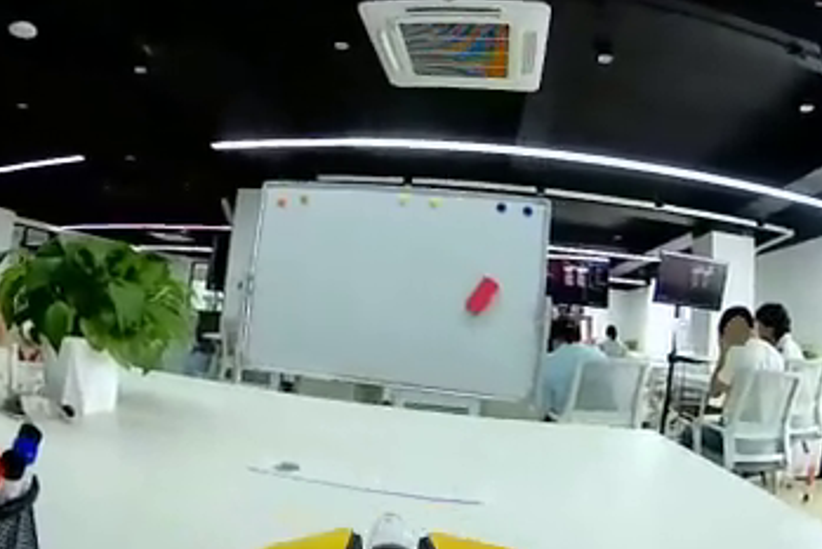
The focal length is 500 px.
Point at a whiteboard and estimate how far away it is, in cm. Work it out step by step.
Location: (368, 272)
Opposite edges: (254, 267), (544, 301)
Size in pixels = √((544 − 254)² + (301 − 267)²) = 292 px
Actual size ≈ 88.6 cm
Depth = focal length × actual size / size in pixels = 500 × 88.6 / 292 = 151.7 cm
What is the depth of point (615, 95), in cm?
299.1
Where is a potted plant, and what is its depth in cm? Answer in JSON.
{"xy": [102, 302], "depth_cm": 67.7}
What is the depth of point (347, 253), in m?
1.485
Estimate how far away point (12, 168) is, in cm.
443.9
